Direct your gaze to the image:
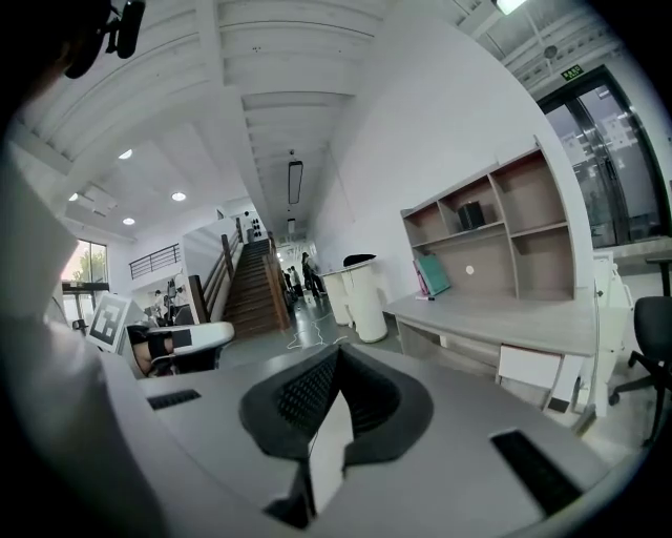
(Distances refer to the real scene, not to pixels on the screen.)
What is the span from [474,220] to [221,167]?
15.133 feet

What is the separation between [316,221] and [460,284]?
342.0 centimetres

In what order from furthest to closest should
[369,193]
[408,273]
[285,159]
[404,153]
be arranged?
1. [285,159]
2. [369,193]
3. [408,273]
4. [404,153]

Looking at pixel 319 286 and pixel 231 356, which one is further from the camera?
pixel 319 286

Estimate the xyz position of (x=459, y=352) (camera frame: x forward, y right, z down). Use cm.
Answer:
(82.9, 79.1, 57.2)

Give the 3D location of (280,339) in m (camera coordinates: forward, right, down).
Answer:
(2.053, -0.838, 1.043)

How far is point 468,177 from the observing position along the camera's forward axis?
0.64 meters

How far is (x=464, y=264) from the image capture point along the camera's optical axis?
81.1cm

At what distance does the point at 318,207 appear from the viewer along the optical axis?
3.33 m

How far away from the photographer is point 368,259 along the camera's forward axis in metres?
1.40

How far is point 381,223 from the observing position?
149.7 centimetres

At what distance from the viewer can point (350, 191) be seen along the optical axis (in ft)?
6.25

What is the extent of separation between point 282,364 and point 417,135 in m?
1.31

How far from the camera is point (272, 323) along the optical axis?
2.61 metres

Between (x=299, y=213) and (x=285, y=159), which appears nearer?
(x=285, y=159)

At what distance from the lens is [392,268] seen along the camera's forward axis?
1.54m

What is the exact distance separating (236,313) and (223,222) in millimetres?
3180

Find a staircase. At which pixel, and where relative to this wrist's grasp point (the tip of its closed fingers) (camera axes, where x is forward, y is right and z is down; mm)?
(252, 296), offset (3053, -1895, 609)
